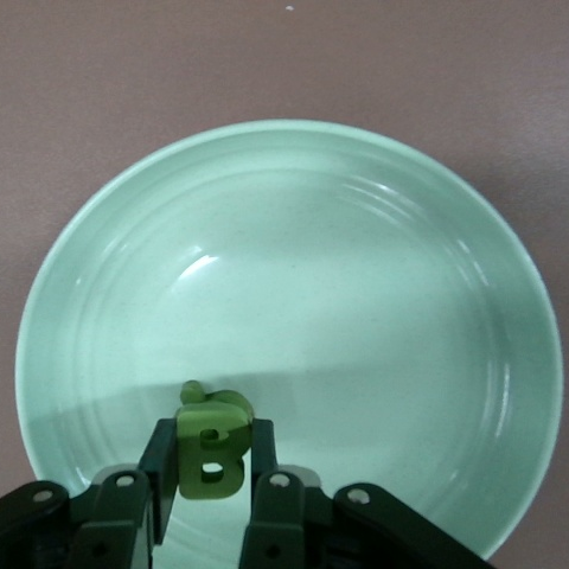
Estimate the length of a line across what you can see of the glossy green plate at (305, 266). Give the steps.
Actual span ≈ 18.8 cm
Edges: (34, 283), (559, 362)
Apparent span = √((559 − 34)² + (362 − 283)²) = 531 px
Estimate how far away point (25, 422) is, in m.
0.17
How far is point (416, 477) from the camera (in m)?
0.19
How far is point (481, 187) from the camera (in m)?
0.18
